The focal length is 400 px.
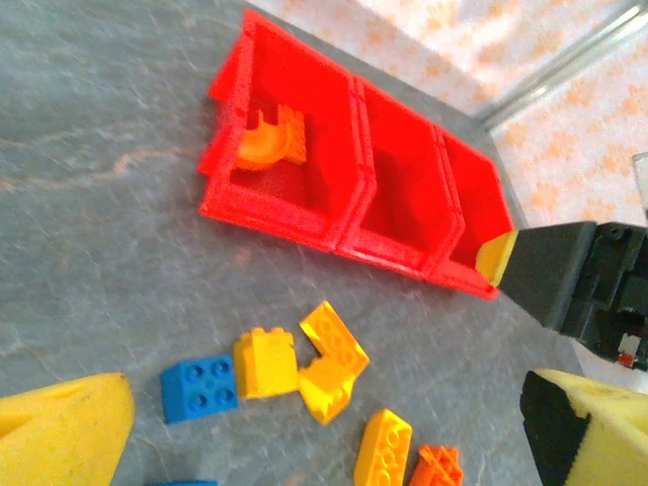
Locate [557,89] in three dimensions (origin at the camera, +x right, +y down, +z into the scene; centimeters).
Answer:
(44.2, -28.7, 73.2)

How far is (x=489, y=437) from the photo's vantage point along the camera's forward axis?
0.413 m

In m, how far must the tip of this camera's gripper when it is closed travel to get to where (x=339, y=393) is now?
0.225

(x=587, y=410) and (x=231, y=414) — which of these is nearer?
(x=587, y=410)

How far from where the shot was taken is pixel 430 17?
591 millimetres

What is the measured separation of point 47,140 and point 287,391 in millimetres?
239

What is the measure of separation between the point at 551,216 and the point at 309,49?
57.4cm

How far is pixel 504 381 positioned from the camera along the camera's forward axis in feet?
1.543

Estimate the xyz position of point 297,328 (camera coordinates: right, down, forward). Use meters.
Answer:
(-0.018, 0.070, 0.328)

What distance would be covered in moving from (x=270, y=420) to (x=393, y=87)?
0.533 m

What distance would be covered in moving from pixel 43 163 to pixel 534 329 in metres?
0.603

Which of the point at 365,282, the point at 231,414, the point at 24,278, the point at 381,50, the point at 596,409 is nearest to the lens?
the point at 596,409

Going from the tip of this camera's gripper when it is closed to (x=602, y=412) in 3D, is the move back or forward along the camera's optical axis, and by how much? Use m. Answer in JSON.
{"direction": "back", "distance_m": 0.025}

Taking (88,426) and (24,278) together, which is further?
(24,278)

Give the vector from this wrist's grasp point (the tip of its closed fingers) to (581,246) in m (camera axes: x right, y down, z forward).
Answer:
(0.133, -0.033, 0.108)

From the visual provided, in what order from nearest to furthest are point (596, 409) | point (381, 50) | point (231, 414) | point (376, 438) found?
point (596, 409)
point (231, 414)
point (376, 438)
point (381, 50)

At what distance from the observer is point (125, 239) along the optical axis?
27.4 cm

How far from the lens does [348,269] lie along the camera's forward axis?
1.289ft

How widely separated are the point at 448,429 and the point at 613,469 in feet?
1.165

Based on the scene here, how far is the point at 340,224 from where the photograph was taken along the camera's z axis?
33.7cm

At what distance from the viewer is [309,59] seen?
0.370 meters

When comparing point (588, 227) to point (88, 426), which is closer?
point (88, 426)

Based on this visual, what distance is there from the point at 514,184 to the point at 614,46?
268mm

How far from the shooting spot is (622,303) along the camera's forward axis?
0.192 metres

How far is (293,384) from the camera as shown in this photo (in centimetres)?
27.0

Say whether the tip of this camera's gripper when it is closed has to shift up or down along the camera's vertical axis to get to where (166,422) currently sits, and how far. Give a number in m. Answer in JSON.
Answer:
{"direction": "down", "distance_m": 0.074}

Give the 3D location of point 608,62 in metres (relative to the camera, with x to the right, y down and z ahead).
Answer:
(0.491, -0.309, 0.670)
